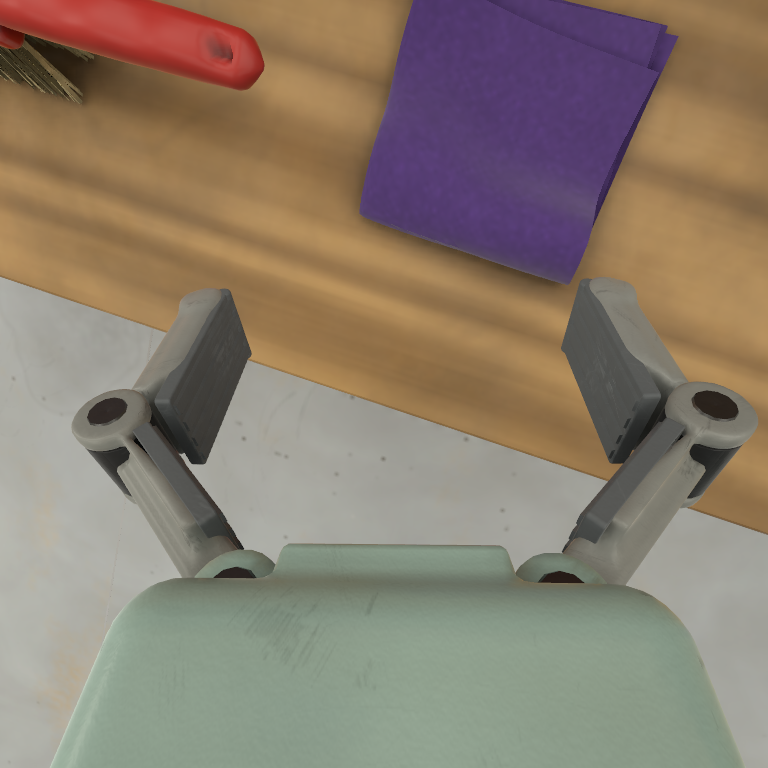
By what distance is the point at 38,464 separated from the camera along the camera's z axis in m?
1.424

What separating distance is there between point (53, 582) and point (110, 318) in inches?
37.69

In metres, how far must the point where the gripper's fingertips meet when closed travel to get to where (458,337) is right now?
0.132

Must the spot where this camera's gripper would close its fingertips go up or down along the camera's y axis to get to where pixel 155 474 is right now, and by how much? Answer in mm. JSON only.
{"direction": "down", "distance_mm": 37}

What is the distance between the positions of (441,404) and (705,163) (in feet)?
0.588

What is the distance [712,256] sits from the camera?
9.22 inches

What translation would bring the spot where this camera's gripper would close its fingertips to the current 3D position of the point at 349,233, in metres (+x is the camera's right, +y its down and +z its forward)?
(-0.025, -0.064, 0.120)

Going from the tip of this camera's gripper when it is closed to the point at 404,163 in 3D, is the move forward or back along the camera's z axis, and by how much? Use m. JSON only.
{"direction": "forward", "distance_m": 0.090}

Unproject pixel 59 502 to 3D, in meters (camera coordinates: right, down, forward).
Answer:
(-1.030, 0.376, 1.450)

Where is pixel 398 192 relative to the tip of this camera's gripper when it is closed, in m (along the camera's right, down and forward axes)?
(0.002, -0.077, 0.097)

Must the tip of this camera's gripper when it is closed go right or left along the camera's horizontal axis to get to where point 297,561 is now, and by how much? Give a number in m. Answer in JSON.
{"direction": "left", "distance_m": 0.017}

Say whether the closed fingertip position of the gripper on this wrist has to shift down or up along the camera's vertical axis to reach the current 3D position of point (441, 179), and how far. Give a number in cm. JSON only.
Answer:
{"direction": "up", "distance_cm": 8.0}

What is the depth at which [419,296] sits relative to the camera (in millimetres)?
259

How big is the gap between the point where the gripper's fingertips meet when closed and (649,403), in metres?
0.068

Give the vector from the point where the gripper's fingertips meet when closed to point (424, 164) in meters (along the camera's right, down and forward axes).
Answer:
(0.014, -0.088, 0.088)

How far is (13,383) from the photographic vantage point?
1363mm

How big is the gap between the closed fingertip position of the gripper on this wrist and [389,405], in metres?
0.146

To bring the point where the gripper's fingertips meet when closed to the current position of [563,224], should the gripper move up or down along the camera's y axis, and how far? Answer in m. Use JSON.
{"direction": "up", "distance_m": 0.056}

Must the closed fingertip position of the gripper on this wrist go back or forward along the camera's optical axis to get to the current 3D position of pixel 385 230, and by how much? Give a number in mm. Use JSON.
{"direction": "forward", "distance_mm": 117}

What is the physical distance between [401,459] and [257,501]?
17.92 inches
